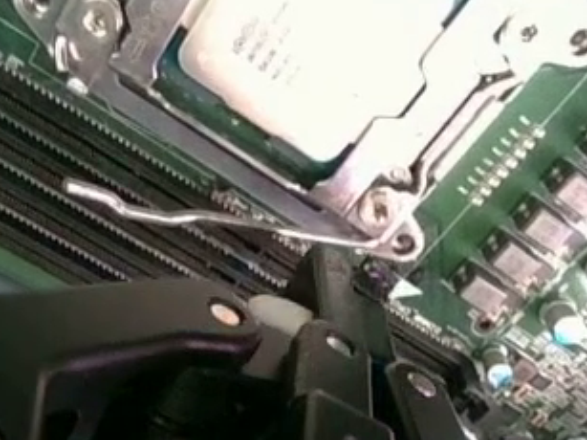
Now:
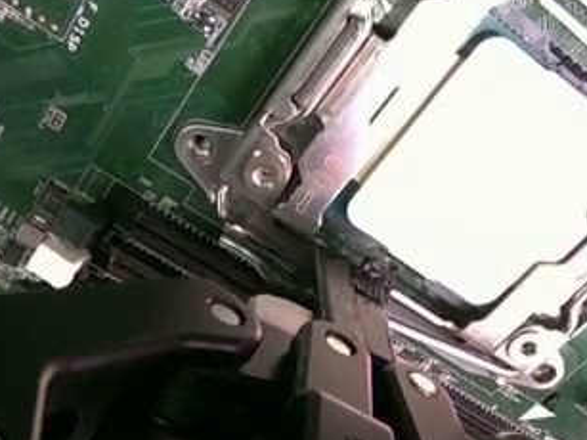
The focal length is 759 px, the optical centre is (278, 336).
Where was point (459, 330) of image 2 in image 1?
[309, 193]
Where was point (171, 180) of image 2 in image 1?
[14, 37]
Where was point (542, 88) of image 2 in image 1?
out of view
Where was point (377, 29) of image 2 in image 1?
out of view
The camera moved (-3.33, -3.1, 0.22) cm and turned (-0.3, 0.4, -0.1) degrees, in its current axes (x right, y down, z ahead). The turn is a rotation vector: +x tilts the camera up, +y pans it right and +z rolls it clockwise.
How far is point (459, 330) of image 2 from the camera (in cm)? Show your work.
Same point in image 1: (309, 193)
Lens distortion: small
Without the rotation = (309, 193) rotated by (0.3, -0.4, 0.1) degrees = (304, 189)
Parallax in x = 304 - 459 = -155 px
Pixels from centre = 304 - 278 = 26 px
Depth = (focal length * move right - pixels from centre * move ahead) / parallax = (759 * (-3.33) - 26 * 0.22) / (-155) = (-2527.47 - 5.72) / (-155) = -2533.19 / (-155) = 16.3 cm
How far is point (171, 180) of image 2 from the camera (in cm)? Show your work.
Same point in image 1: (14, 37)
Lens distortion: small
Without the rotation = (14, 37) rotated by (0.3, -0.4, 0.1) degrees = (8, 31)
Parallax in x = 8 - 171 = -163 px
Pixels from centre = 8 - 278 = -270 px
Depth = (focal length * move right - pixels from centre * move ahead) / parallax = (759 * (-3.33) - (-270) * 0.22) / (-163) = (-2527.47 - (-59.4)) / (-163) = -2468.07 / (-163) = 15.1 cm
